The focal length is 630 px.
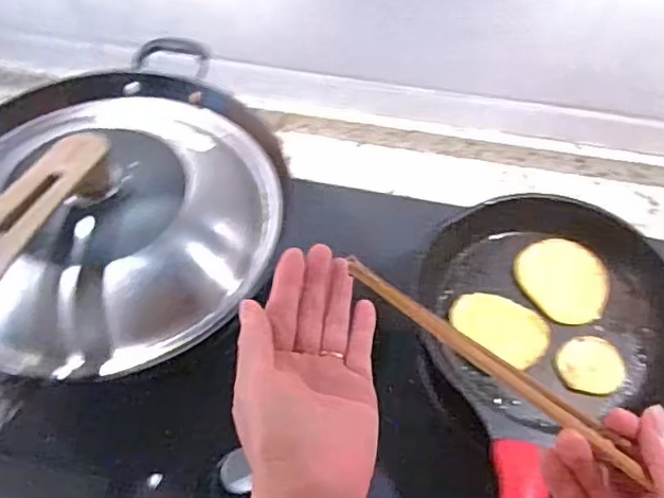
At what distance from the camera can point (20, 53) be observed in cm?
85.4

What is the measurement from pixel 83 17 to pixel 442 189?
500 mm

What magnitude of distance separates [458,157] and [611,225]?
0.258 m

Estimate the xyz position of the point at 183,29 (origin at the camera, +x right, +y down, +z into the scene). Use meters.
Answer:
(-0.184, -0.274, 0.783)

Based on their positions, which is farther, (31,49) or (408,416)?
(31,49)

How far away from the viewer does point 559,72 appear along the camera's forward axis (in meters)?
0.703

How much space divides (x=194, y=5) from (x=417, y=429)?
0.552 m

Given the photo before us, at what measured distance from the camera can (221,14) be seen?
0.759 meters

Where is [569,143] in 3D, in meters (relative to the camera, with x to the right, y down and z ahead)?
(0.293, -0.130, 0.771)

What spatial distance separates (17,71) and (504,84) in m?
0.658

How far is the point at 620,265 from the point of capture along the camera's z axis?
605mm

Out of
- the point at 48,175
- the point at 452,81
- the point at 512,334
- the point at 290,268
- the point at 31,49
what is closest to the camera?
the point at 290,268

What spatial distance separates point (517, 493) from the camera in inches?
18.16

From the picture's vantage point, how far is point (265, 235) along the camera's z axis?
1.943 ft

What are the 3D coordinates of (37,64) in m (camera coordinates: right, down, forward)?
(-0.401, -0.252, 0.861)

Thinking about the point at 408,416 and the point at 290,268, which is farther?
the point at 408,416

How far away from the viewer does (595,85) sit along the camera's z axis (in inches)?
28.00

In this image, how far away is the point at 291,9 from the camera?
2.408 ft

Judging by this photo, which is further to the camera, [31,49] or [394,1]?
[31,49]

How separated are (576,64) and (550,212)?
182 millimetres

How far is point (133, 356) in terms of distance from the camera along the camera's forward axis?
545 mm

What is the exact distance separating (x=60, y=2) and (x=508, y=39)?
54.2 centimetres

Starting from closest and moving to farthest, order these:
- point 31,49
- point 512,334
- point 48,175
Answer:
point 48,175 → point 512,334 → point 31,49
